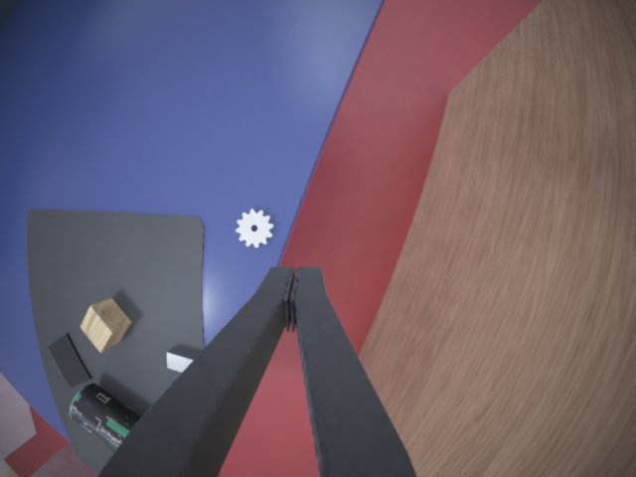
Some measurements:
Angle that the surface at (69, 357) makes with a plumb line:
90 deg
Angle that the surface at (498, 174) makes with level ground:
90 deg
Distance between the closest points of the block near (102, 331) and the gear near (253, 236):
185 mm
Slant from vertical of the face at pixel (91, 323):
90 deg
